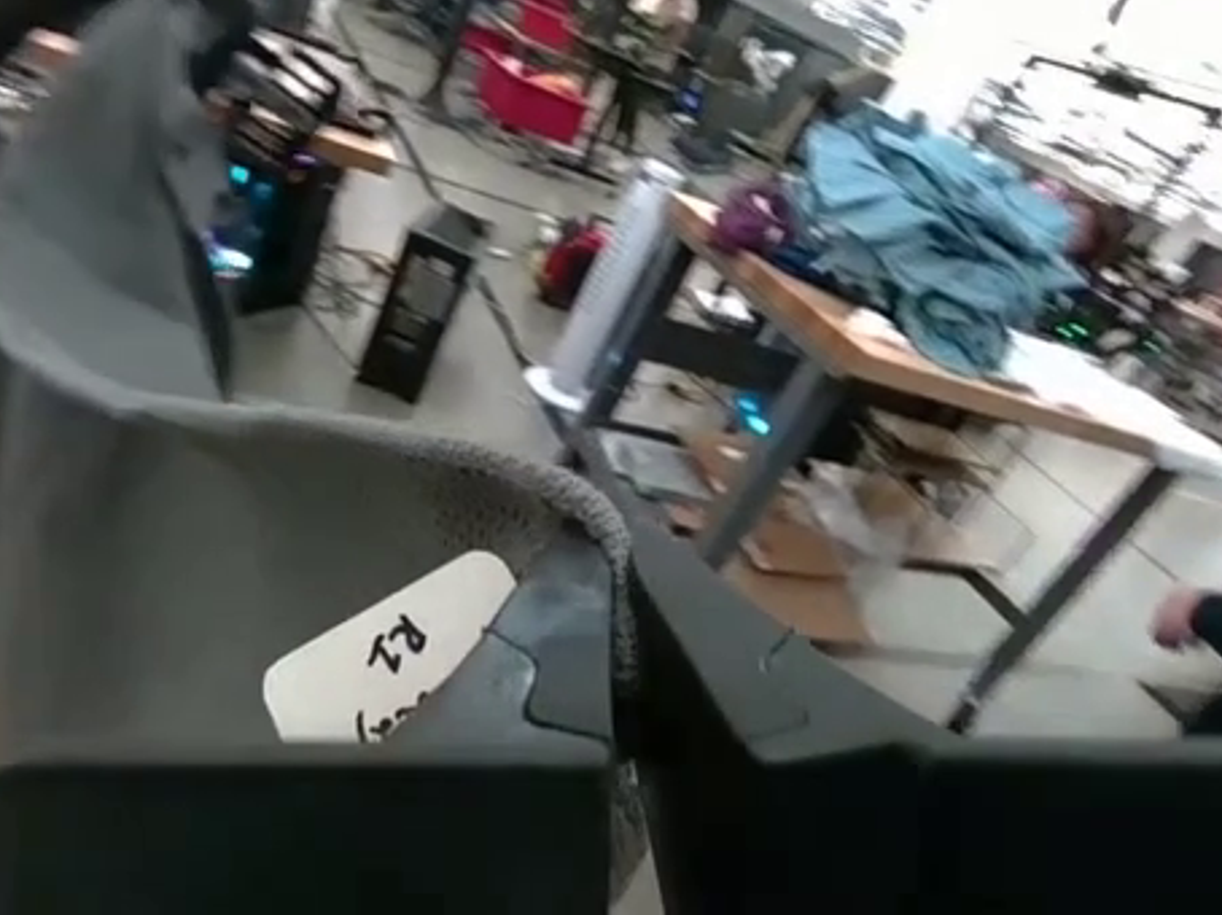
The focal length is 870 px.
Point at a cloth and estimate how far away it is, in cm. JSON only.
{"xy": [946, 238], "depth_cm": 164.4}
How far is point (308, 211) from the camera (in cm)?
311.0
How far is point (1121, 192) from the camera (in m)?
3.95
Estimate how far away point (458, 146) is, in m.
5.65
